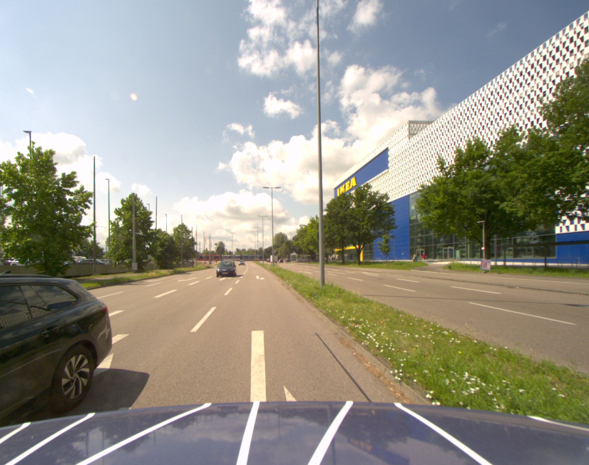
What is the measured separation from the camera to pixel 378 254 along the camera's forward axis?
8157 cm

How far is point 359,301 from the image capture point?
909cm

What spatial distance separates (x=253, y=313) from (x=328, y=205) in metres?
50.9

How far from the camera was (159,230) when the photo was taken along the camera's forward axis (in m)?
35.7

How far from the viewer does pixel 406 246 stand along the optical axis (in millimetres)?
68878

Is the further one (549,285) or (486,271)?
(486,271)

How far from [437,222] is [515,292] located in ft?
56.0

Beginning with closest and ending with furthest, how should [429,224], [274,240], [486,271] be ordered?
[486,271], [429,224], [274,240]

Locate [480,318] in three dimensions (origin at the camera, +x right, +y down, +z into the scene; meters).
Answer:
(4.91, 2.35, 7.97)

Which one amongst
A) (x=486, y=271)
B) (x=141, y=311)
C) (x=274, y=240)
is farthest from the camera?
(x=274, y=240)

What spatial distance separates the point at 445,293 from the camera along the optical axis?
13.5m

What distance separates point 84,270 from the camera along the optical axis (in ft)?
99.1

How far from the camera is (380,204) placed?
5198 centimetres

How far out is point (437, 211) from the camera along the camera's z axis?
3174cm

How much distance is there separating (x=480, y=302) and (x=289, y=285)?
7775mm

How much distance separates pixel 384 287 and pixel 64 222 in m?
21.4

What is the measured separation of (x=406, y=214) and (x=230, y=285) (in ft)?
200

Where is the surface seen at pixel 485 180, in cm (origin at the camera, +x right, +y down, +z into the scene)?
(1727, -456, 2907)

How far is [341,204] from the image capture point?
53.2 metres

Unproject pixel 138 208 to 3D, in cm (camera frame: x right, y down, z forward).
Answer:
(-2010, -308, 3339)

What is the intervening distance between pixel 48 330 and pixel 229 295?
10.1 meters

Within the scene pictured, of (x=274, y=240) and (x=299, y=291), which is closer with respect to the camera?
(x=299, y=291)

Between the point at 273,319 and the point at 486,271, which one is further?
the point at 486,271
